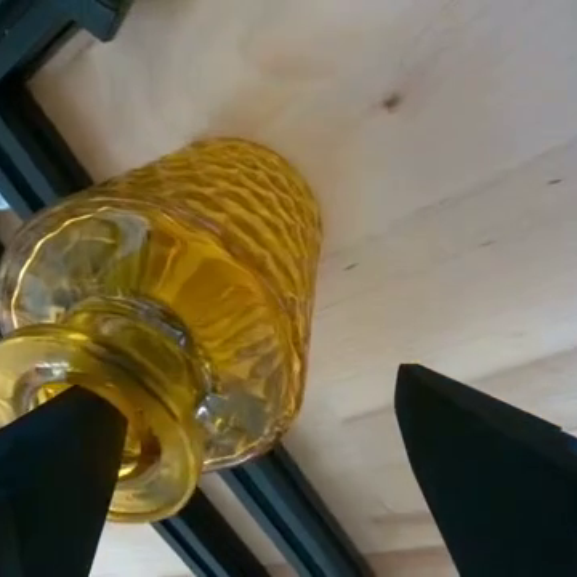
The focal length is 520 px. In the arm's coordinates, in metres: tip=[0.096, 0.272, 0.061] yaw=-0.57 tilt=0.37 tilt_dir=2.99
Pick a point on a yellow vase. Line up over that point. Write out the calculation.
Yellow vase: at (156, 273)
Spot straight below the gripper: (260, 384)
Offset right in the picture ≈ -0.021 m
Offset up in the picture ≈ 0.024 m
Picture right, in the arm's axes = (cos(yaw), sin(yaw)) = (cos(-0.57), sin(-0.57)) = (0.842, -0.540)
Picture up, in the arm's axes = (-sin(yaw), cos(yaw)) = (0.540, 0.842)
Move = offset right * picture right + offset up * picture up = -0.021 * (0.842, -0.540) + 0.024 * (0.540, 0.842) = (-0.005, 0.032) m
Target = tip + move = (0.096, 0.272) + (-0.005, 0.032) = (0.091, 0.304) m
Length of the move = sqrt((-0.005)^2 + 0.032^2) = 0.032 m
Lined up already (within 0.02 m)? 0.032 >= 0.02, so no
